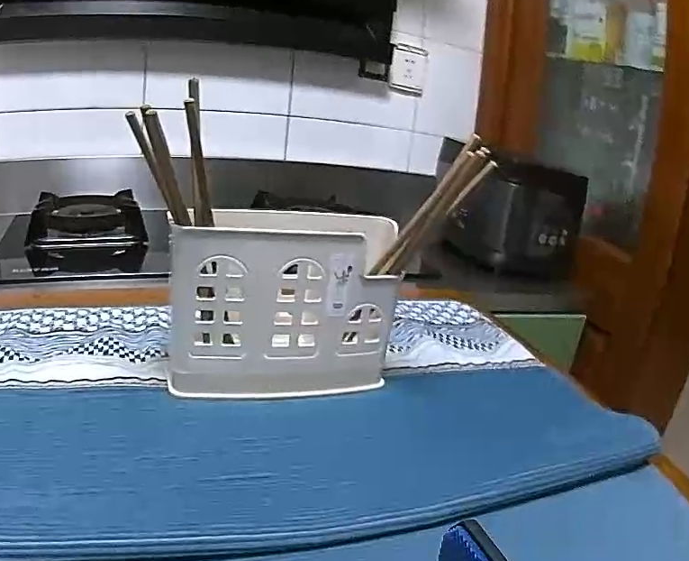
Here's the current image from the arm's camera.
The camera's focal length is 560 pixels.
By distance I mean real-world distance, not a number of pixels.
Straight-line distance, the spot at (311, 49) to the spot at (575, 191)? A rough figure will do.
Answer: 62 centimeters.
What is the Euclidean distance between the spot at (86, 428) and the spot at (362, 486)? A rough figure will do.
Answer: 20 centimeters.
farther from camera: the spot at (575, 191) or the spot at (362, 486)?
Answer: The spot at (575, 191).
